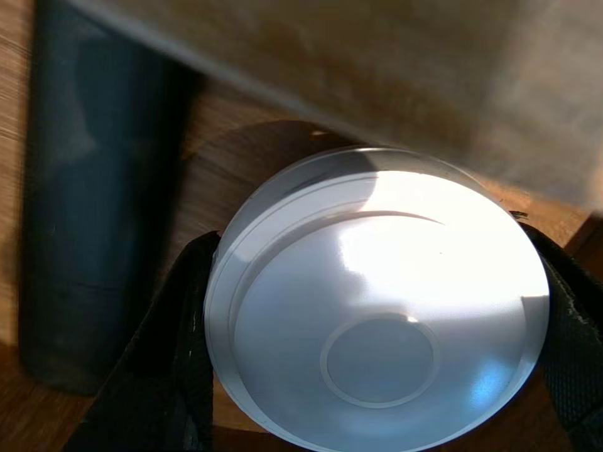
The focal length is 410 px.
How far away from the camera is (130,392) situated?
0.062 m

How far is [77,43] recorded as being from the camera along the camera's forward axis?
0.347 feet

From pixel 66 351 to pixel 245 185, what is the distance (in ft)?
0.295

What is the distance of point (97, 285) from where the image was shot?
136 mm

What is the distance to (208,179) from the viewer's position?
144 mm

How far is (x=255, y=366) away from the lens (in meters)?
0.079

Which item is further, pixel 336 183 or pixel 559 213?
pixel 559 213

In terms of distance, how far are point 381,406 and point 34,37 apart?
12.8cm

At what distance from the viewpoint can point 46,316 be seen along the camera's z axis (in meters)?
0.139

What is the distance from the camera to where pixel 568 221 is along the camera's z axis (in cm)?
14.8

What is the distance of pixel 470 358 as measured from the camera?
79 millimetres

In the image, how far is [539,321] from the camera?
0.080 meters

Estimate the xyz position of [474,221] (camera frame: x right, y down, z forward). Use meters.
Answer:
(0.031, -0.001, 0.073)

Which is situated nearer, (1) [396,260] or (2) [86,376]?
(1) [396,260]

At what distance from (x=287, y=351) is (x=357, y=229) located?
1.08 inches

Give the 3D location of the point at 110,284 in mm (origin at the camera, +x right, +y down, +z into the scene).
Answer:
(-66, 20, 137)

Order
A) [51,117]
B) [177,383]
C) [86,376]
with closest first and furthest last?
1. [177,383]
2. [51,117]
3. [86,376]

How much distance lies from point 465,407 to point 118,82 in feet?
0.387

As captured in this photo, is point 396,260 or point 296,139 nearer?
point 396,260

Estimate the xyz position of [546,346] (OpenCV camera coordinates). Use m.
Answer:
(0.049, 0.024, 0.082)

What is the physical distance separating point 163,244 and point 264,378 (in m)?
0.086

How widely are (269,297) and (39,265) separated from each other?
10.1cm

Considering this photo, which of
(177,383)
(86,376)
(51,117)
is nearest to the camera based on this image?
(177,383)
